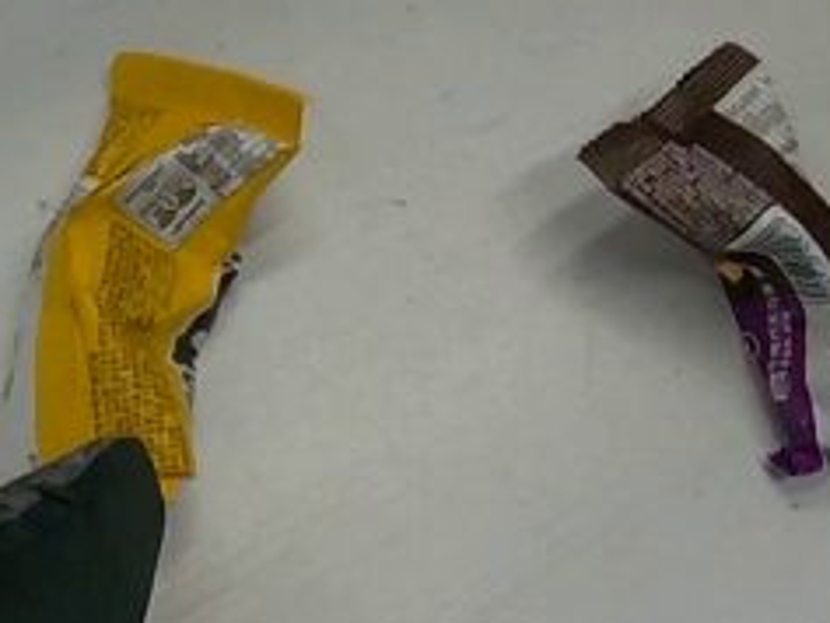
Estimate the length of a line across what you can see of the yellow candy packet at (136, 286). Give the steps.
Actual size: about 4.6 cm
Edge pixels: (36, 254), (216, 312)
Size in the image = sqrt((216 - 36)^2 + (312 - 254)^2) = 189 px
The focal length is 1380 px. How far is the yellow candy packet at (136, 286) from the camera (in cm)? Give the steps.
Depth = focal length * actual size / size in the image = 1380 * 4.6 / 189 = 33.6 cm
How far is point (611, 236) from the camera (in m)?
0.402
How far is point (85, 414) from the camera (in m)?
0.315
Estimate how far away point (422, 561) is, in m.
0.357
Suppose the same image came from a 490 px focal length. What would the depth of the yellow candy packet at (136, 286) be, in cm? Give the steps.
Depth = focal length * actual size / size in the image = 490 * 4.6 / 189 = 11.9 cm
